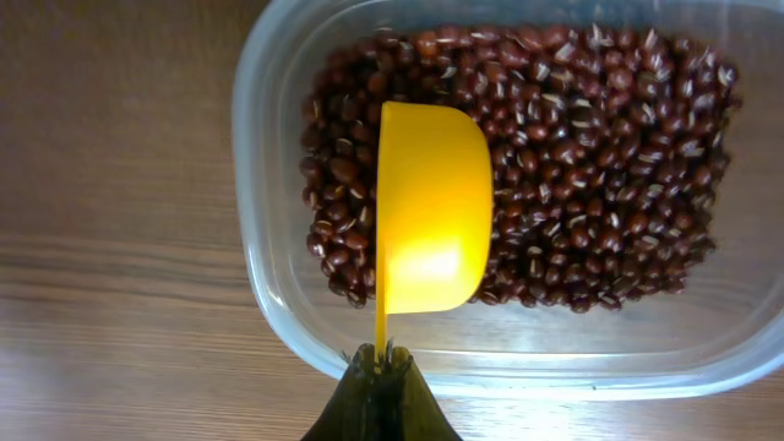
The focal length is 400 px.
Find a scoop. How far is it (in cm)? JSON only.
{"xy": [434, 196], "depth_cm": 10.7}
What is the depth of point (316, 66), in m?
0.161
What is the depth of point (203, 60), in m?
0.163
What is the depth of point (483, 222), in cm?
11.1
